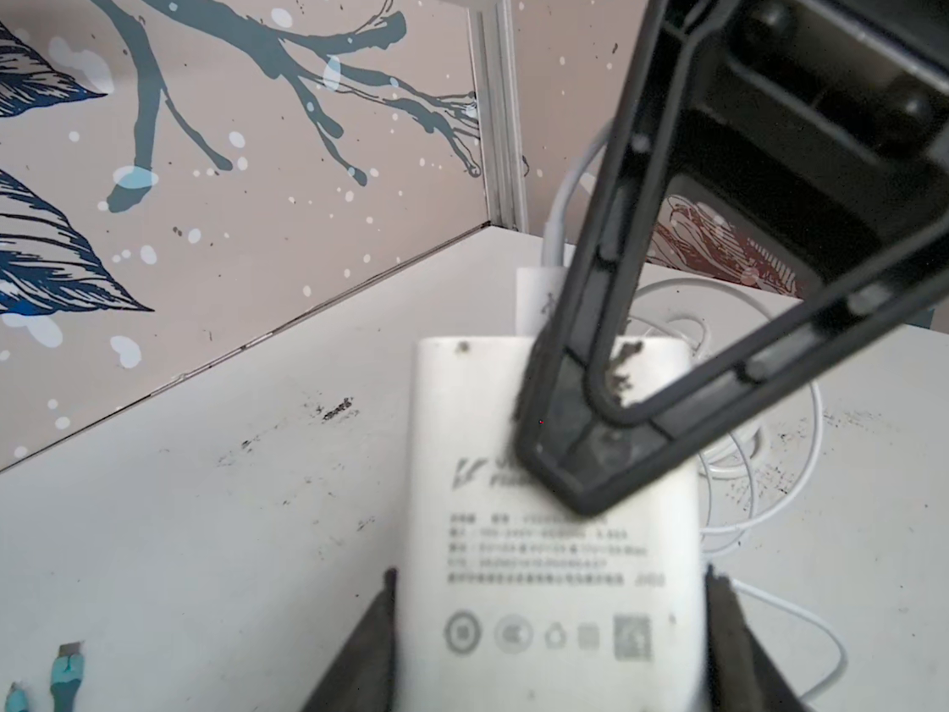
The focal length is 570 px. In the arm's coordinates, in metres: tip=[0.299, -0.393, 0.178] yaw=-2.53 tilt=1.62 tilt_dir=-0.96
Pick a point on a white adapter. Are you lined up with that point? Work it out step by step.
White adapter: at (553, 615)
Going straight down, the gripper lands at: (542, 617)
Error right in the image ~ 0.002 m
Error up in the image ~ -0.011 m
Image right, in the arm's axes = (cos(yaw), sin(yaw)) = (cos(-2.53), sin(-2.53)) = (-0.819, -0.574)
Image up, in the arm's axes = (-sin(yaw), cos(yaw)) = (0.574, -0.819)
Move = error right * image right + error up * image up = 0.002 * (-0.819, -0.574) + (-0.011) * (0.574, -0.819) = (-0.008, 0.008) m
Target = tip + move = (0.299, -0.393) + (-0.008, 0.008) = (0.291, -0.385) m
Distance to move = sqrt((-0.008)**2 + 0.008**2) = 0.011 m
Lined up (within 0.02 m)? 0.011 < 0.02, so yes
